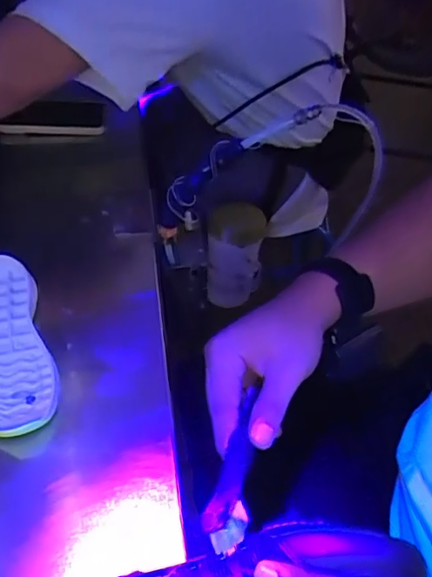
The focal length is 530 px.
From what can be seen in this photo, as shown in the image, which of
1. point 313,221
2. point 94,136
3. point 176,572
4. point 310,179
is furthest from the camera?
point 313,221

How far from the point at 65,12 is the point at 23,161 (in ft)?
0.989

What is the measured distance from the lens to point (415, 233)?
0.459 metres

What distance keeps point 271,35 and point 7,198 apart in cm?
46.1

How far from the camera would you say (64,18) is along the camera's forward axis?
1.757ft

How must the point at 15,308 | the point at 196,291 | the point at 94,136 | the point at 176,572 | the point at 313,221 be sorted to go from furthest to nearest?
the point at 313,221, the point at 94,136, the point at 196,291, the point at 15,308, the point at 176,572

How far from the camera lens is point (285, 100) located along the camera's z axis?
0.738 meters

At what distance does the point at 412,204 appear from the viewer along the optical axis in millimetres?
479

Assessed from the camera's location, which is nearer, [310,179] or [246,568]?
[246,568]

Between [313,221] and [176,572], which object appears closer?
[176,572]

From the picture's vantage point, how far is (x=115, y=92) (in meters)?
0.620

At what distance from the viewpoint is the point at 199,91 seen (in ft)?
2.482

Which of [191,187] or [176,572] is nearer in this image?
[176,572]

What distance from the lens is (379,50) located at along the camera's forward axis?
1537mm

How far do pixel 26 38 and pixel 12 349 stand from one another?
0.295 meters

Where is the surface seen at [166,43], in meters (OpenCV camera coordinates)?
(-0.055, -0.275, 0.610)

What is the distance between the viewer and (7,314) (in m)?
0.524

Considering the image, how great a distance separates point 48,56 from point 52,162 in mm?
290

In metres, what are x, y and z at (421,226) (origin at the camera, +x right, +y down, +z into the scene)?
(0.177, -0.053, 0.461)

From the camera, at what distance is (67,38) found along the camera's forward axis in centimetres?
54.6

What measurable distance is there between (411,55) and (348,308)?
1439mm

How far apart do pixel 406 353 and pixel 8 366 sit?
0.450m

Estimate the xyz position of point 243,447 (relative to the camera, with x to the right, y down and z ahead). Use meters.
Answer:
(0.019, 0.110, 0.364)
